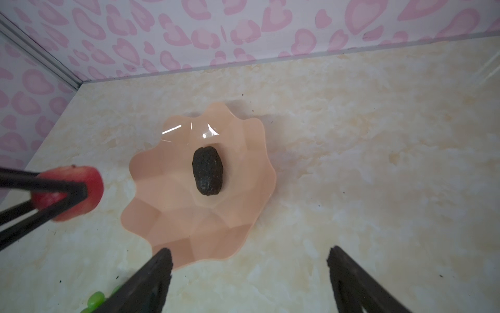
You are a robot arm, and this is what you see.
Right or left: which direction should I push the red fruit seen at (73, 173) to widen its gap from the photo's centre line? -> left
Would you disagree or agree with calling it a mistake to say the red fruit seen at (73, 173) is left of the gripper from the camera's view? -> disagree
